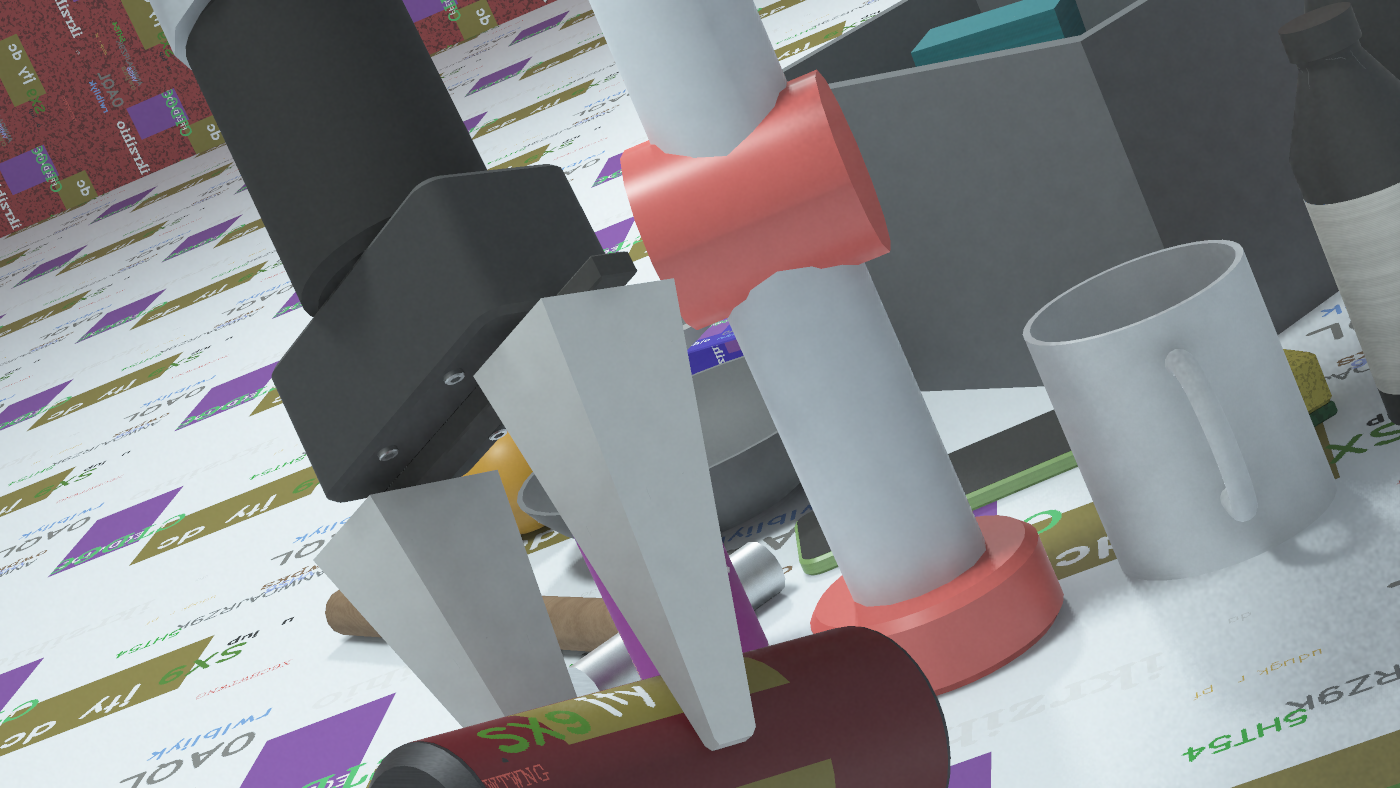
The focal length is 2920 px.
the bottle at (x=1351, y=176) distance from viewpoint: 114 cm.
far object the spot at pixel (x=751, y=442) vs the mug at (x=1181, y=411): The spot at pixel (x=751, y=442).
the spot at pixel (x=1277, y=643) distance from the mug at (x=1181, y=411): 11 cm.
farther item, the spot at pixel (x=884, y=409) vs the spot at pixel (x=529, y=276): The spot at pixel (x=884, y=409).
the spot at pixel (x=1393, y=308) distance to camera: 116 cm.
